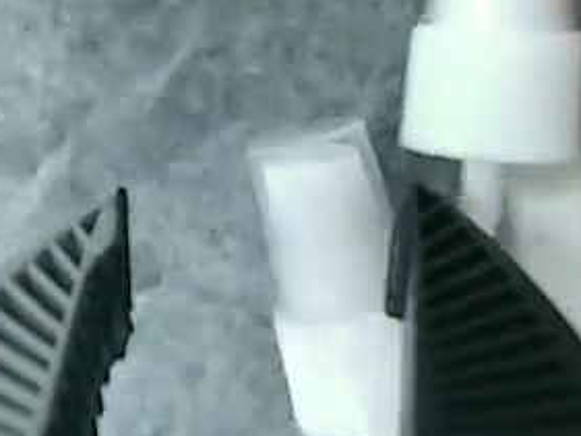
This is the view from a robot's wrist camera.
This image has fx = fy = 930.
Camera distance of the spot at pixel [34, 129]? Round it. approx. 14 centimeters
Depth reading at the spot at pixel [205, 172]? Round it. approx. 14 centimeters
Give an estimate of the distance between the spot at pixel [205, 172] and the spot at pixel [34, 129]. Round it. approx. 3 centimeters
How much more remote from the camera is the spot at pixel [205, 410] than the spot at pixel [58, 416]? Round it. approx. 5 centimeters
